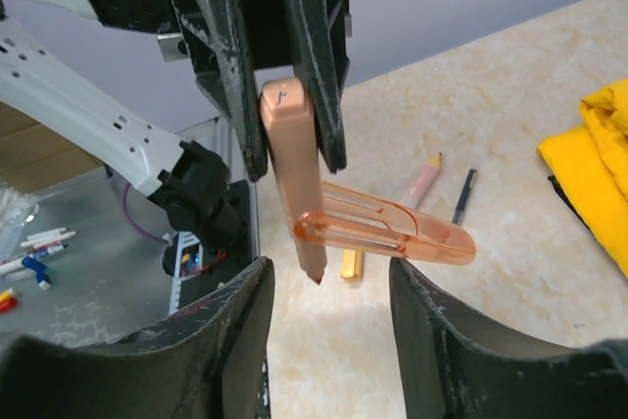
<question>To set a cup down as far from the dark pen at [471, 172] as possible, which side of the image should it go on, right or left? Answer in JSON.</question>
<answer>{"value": "left"}</answer>
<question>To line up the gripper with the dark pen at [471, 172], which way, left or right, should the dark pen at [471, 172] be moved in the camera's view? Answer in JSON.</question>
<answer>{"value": "left"}</answer>
